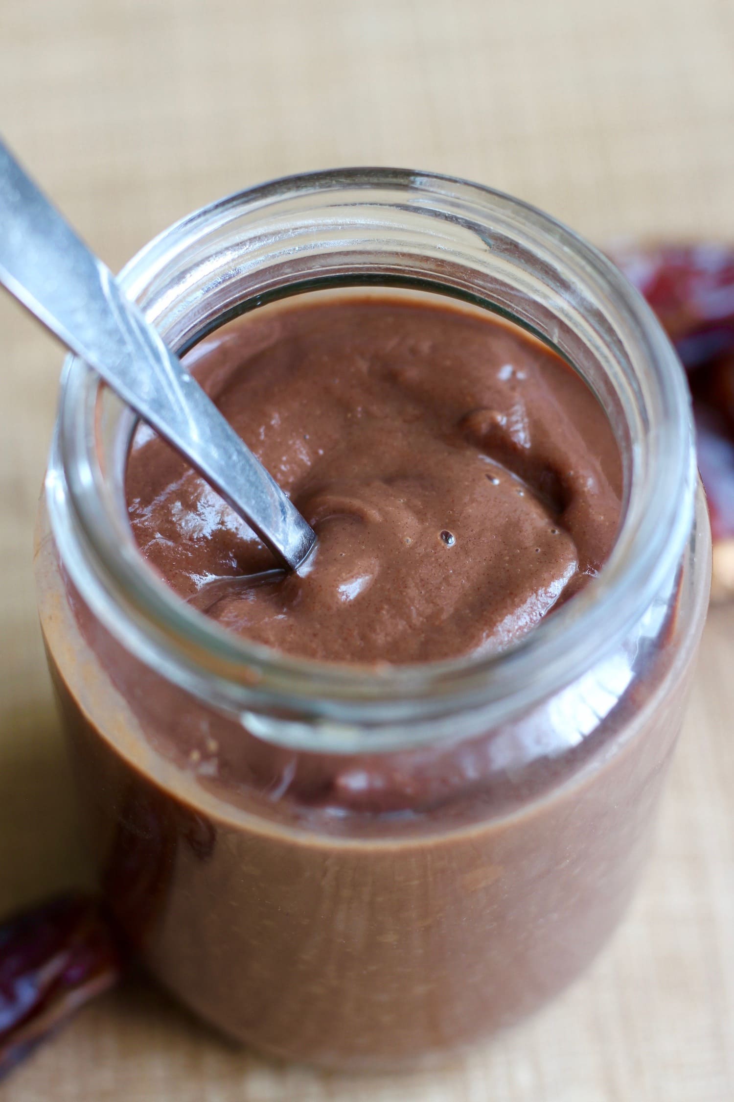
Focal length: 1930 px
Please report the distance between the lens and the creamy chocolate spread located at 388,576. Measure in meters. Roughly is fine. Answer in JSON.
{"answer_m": 0.20}
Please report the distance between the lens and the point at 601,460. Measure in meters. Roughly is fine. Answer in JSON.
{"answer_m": 0.22}
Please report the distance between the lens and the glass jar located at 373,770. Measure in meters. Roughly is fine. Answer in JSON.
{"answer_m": 0.19}
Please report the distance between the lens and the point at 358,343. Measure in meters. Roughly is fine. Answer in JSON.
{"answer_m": 0.23}
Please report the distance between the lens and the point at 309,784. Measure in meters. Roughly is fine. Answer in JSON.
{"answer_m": 0.19}
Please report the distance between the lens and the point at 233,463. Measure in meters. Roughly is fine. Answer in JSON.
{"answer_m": 0.20}
